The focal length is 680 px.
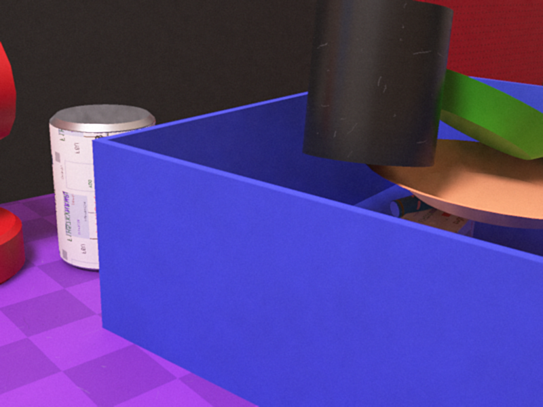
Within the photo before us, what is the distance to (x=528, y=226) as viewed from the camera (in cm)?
44.0

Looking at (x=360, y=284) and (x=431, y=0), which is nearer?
(x=360, y=284)

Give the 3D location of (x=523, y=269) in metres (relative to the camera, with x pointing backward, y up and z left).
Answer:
(-0.248, -0.024, -0.092)

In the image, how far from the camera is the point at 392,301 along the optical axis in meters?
0.29

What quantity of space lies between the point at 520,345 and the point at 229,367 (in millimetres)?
158

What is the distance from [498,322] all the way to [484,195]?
0.831 ft

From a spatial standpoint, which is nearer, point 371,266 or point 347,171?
point 371,266

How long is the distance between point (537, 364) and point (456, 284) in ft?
0.14

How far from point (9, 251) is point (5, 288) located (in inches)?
1.01

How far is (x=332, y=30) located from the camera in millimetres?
431

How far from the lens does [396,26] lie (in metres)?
0.41

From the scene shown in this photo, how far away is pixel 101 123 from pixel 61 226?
86 millimetres

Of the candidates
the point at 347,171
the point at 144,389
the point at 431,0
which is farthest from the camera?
the point at 431,0

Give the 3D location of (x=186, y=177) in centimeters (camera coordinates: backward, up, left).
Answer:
(-34.2, 1.3, 4.3)

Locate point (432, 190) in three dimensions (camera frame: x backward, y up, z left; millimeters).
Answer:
(-497, 10, -118)

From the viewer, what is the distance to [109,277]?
1.325ft

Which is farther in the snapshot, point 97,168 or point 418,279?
point 97,168

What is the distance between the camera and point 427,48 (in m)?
0.42

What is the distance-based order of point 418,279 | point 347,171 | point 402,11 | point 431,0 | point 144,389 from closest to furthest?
point 418,279
point 144,389
point 402,11
point 347,171
point 431,0

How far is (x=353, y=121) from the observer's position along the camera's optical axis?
16.79 inches

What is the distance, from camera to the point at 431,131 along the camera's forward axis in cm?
44.1

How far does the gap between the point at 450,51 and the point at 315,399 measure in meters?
1.98

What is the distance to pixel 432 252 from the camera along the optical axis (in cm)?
26.8
